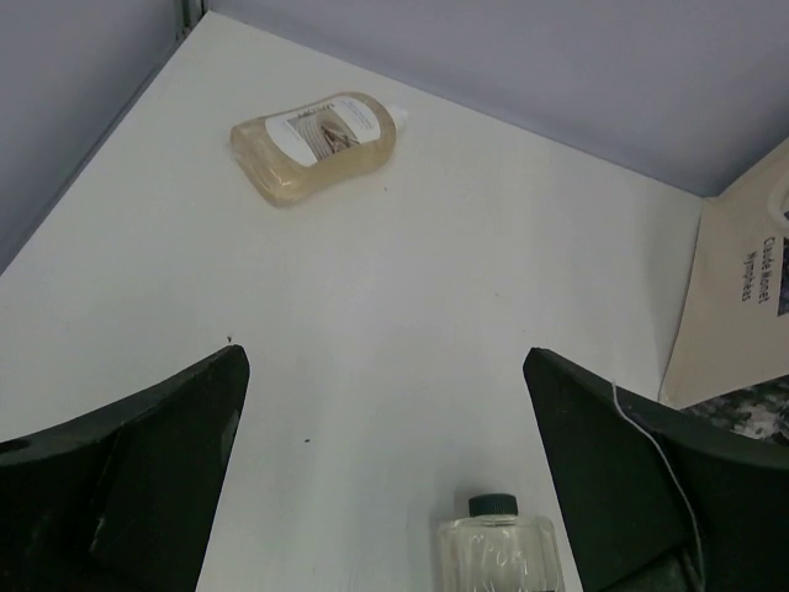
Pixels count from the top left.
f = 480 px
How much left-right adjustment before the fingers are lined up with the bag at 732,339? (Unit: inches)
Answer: right by 12.4 inches
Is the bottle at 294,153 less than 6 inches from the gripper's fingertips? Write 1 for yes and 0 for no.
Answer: 0
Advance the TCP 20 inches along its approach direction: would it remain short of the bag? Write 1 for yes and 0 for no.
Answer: 0
